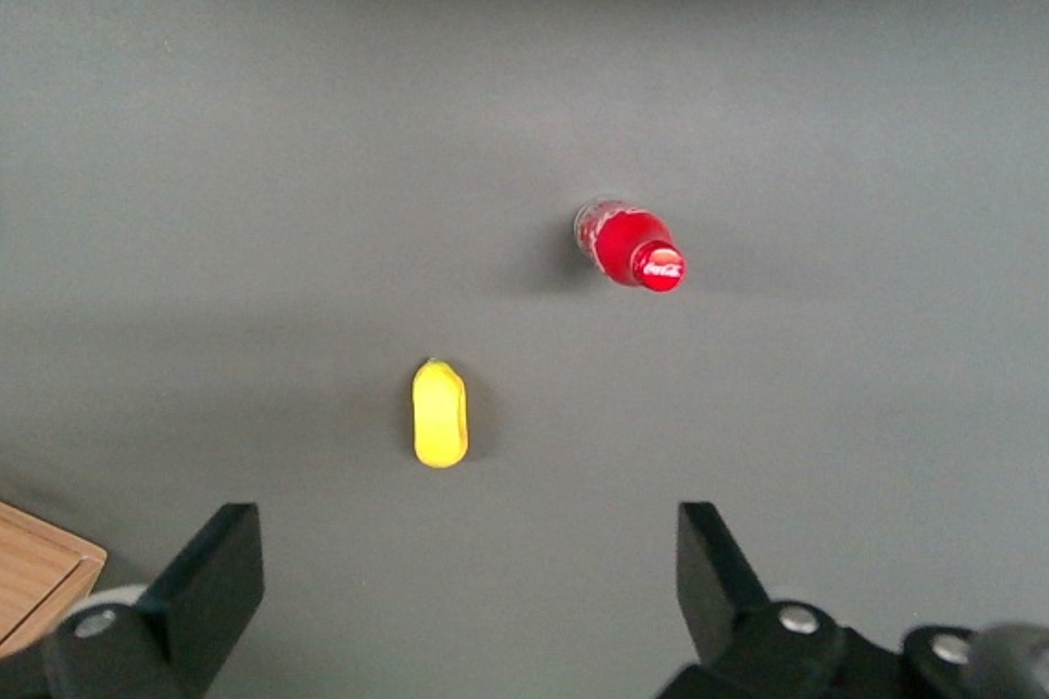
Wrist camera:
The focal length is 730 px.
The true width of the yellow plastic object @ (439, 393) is 40 mm.
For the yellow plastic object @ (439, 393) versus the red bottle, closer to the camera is the red bottle.
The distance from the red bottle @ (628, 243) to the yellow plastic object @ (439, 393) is 202 mm.
